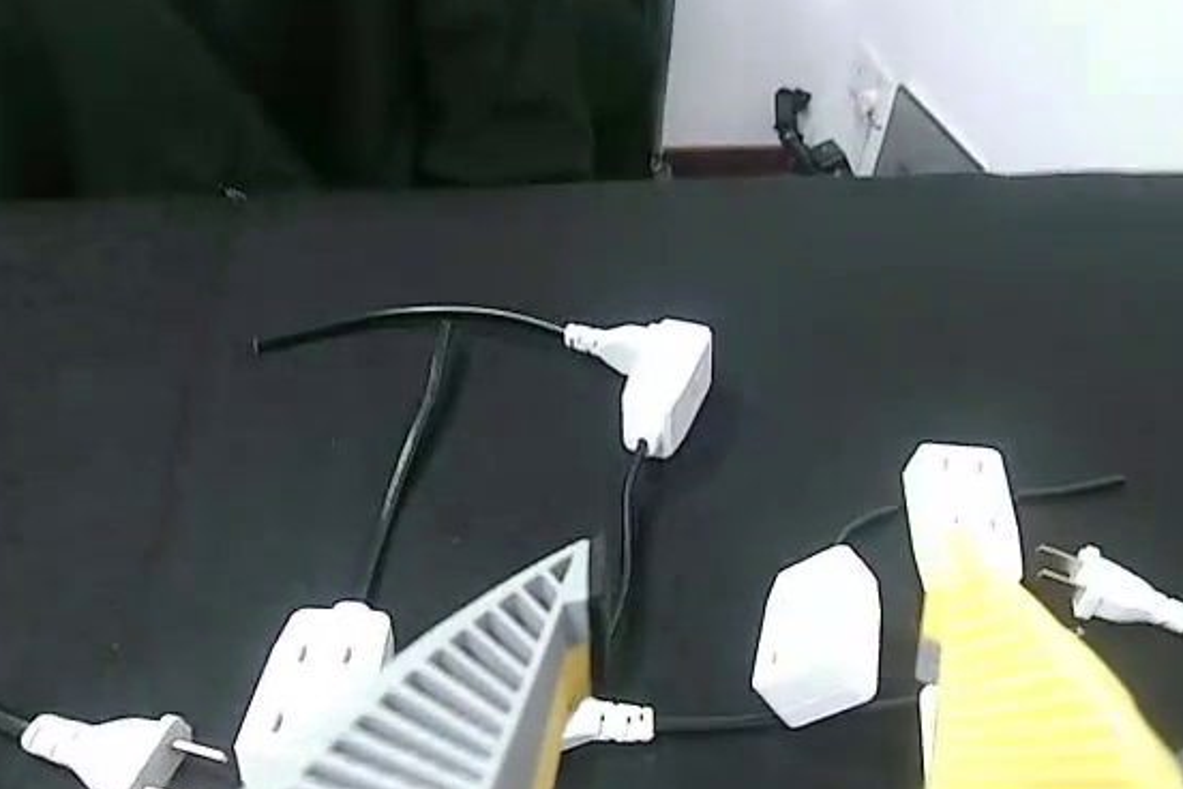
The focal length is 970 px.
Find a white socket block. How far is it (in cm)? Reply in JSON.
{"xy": [815, 672], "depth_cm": 25.7}
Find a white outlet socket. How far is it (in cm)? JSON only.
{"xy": [873, 86], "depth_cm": 112.5}
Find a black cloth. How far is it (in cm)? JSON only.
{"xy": [1149, 329], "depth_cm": 42.0}
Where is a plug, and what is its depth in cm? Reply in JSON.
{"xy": [663, 359], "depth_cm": 33.9}
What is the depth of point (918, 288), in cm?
42.8
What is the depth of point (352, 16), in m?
0.493
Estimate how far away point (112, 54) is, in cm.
47.0
